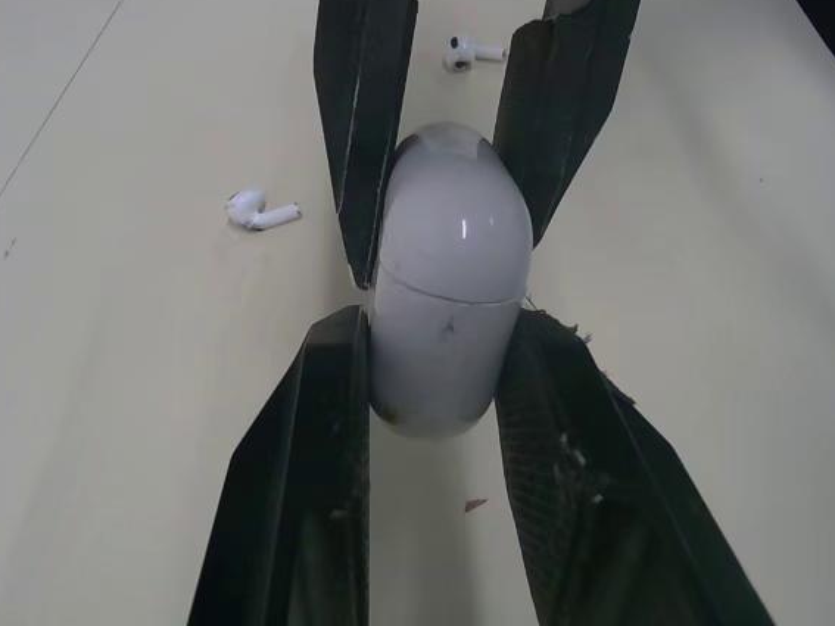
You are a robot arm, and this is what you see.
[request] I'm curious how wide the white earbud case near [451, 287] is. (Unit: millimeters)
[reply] Roughly 20 mm
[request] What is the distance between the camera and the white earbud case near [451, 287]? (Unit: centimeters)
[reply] Roughly 7.4 cm
